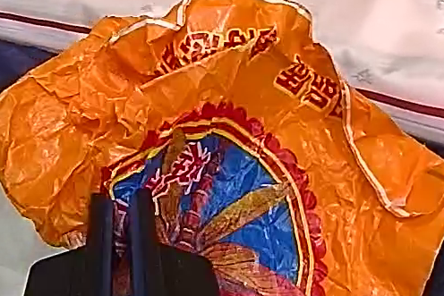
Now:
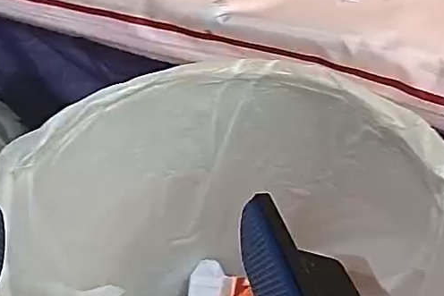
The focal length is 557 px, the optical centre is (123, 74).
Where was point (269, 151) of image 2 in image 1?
hidden
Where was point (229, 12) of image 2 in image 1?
[154, 17]
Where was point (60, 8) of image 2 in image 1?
[13, 21]
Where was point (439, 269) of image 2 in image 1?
hidden
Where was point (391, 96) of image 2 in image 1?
hidden
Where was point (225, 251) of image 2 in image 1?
hidden
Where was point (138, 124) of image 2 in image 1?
hidden
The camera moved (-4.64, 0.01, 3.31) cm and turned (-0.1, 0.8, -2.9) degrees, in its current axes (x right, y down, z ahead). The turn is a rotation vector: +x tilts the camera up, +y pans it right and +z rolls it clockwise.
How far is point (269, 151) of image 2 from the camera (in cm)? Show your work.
Same point in image 1: hidden, so can't triangulate
Depth by eye ~ 35.1 cm
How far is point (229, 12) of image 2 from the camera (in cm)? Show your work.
Same point in image 1: (154, 17)
Lens distortion: small
Corrected for the turn = (154, 17) rotated by (0.1, -0.8, 2.9) degrees = (149, 18)
Parallax in x = 149 - 229 = -80 px
Pixels from centre = 149 - 123 = 26 px
Depth = (focal length * move right - pixels from centre * move ahead) / parallax = (557 * (-4.64) - 26 * 3.31) / (-80) = (-2584.48 - 86.06) / (-80) = -2670.54 / (-80) = 33.4 cm
